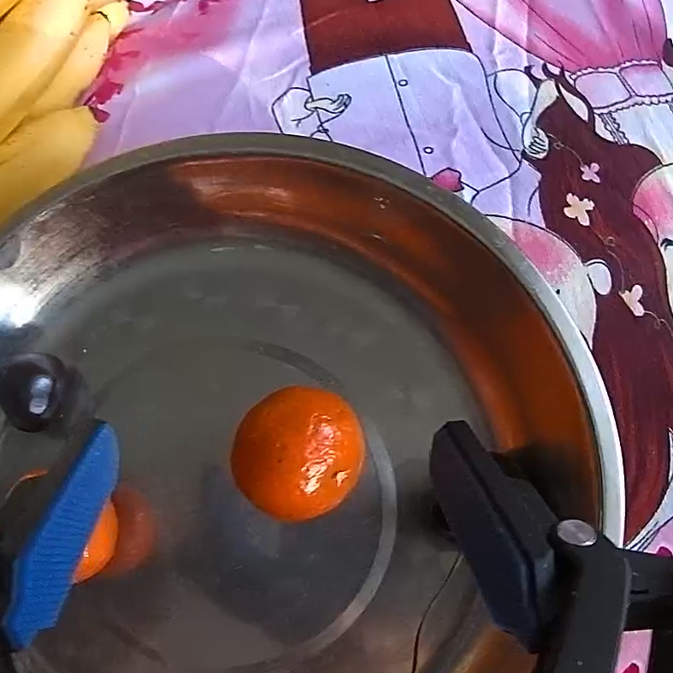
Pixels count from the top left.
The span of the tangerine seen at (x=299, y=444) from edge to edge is 0.03 metres.
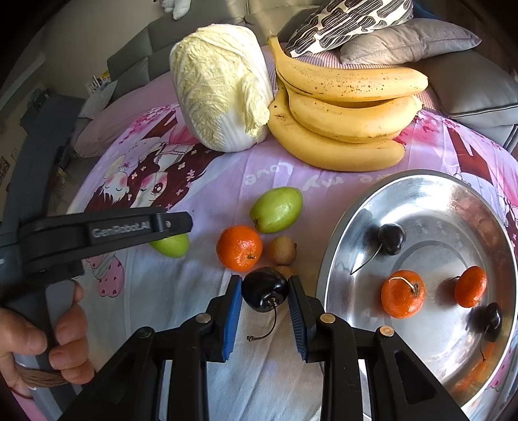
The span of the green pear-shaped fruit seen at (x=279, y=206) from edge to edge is 0.05 metres.
